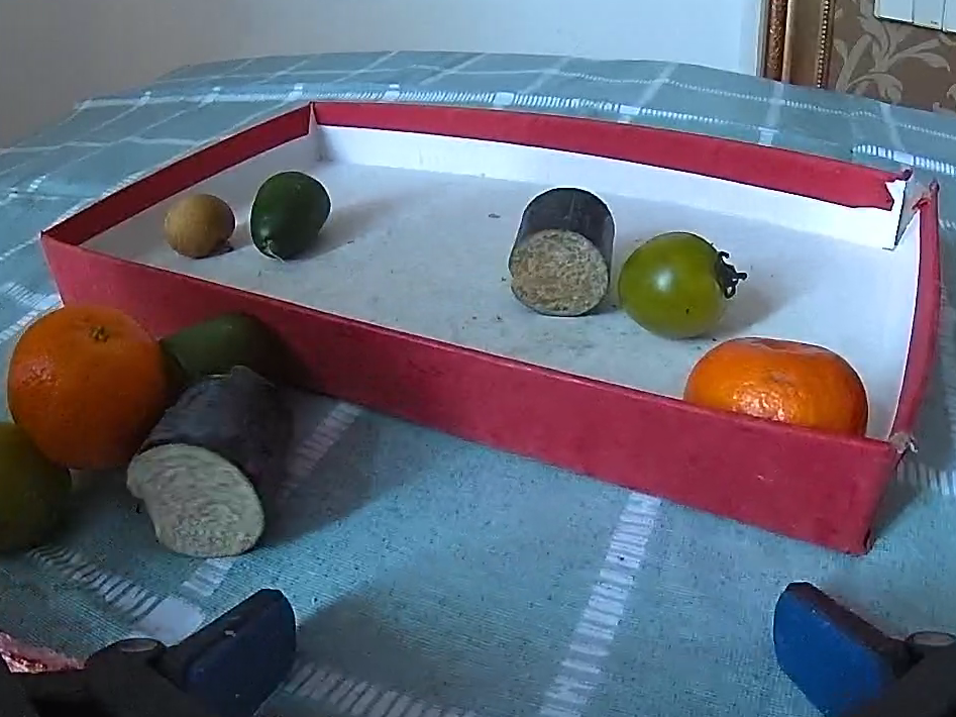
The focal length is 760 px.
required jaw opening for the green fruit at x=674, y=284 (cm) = 3.5
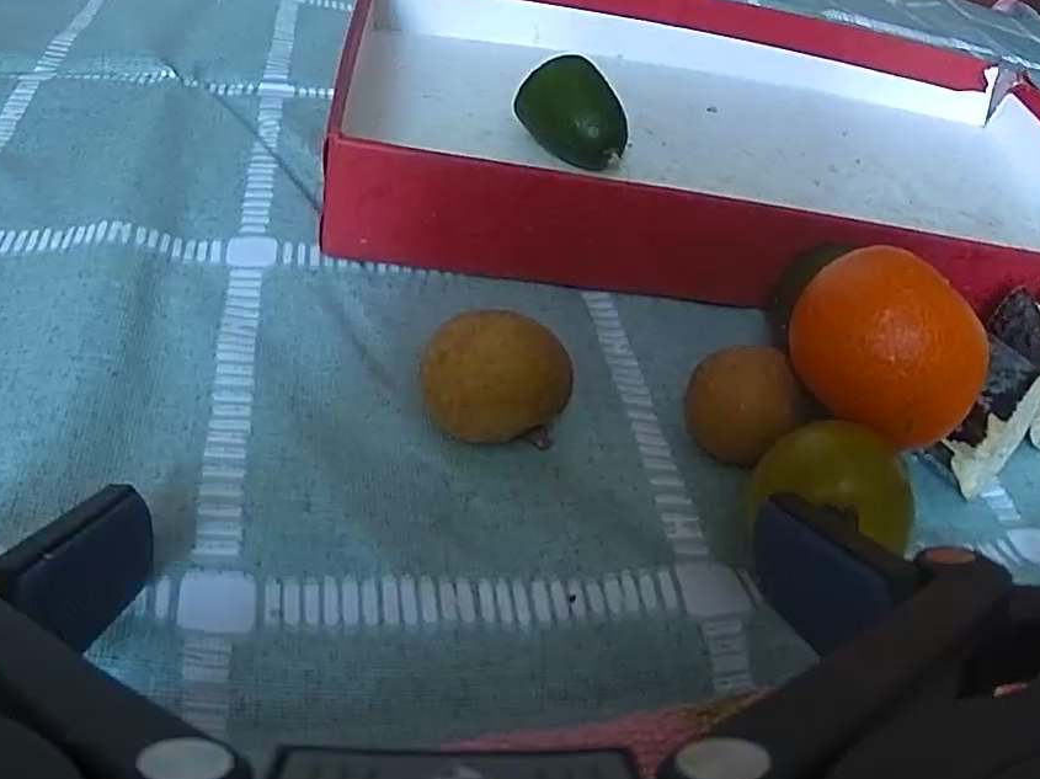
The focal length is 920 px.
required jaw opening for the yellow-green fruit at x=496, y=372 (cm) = 3.0
